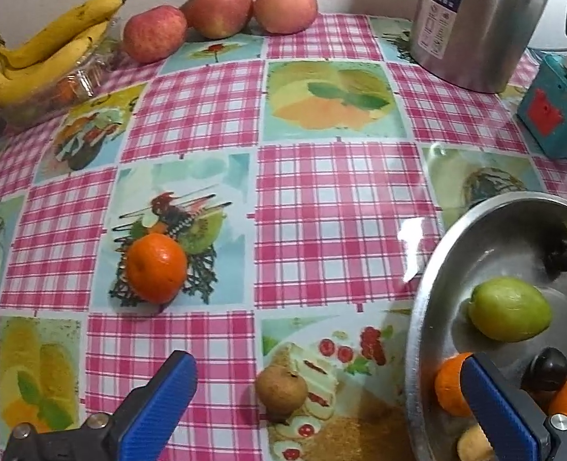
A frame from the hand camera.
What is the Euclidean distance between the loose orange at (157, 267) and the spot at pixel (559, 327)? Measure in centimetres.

26.6

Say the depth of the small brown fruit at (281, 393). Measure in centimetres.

13.6

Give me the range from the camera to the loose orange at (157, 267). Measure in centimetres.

16.4

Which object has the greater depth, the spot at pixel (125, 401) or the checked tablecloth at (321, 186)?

checked tablecloth at (321, 186)

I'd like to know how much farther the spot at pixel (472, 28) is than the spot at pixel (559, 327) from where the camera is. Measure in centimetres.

5.9

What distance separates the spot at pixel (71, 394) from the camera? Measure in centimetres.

16.1

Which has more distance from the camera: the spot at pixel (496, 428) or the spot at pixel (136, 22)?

spot at pixel (136, 22)

